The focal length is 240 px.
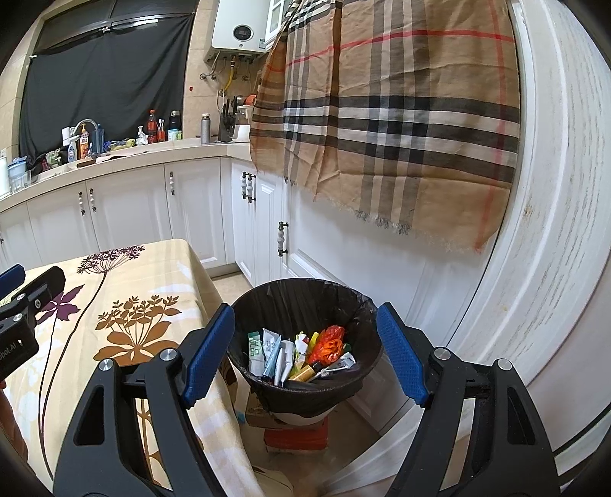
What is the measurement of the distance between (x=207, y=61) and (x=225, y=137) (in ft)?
2.156

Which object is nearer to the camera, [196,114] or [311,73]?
[311,73]

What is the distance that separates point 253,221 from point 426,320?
804 millimetres

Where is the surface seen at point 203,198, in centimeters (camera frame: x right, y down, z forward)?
(-54.4, -25.0, 114.1)

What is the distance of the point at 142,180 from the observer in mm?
910

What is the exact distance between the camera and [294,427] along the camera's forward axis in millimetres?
458

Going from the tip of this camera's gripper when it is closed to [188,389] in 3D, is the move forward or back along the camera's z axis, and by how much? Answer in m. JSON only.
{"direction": "back", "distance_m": 0.070}

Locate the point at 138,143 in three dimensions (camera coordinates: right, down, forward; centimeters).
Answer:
(-118.1, -72.1, 121.8)

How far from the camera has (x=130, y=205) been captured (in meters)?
0.915

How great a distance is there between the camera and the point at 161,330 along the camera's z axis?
9.40 inches

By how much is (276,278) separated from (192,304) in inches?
24.34

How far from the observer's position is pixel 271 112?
56.6cm

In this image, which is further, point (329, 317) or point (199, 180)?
point (199, 180)

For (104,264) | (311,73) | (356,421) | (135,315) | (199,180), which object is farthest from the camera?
(199,180)

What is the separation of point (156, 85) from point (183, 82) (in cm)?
20.6

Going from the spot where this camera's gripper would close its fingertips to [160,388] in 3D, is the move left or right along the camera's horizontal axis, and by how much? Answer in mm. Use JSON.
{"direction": "left", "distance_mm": 47}

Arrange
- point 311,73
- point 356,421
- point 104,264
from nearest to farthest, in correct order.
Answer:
point 104,264 < point 311,73 < point 356,421

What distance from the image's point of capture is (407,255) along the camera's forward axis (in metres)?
0.395

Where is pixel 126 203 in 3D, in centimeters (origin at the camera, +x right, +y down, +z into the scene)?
(-89.5, -21.1, 89.9)

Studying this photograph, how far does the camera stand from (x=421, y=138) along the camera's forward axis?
0.908 feet

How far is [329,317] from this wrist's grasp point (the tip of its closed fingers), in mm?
399

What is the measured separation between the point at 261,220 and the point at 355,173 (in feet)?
1.959

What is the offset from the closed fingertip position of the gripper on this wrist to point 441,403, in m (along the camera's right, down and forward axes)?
(0.039, 0.010, -0.079)

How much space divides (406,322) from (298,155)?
0.427 meters

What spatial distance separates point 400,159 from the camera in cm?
31.2

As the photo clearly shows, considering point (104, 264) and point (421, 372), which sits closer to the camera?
point (421, 372)

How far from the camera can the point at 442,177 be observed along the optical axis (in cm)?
27.3
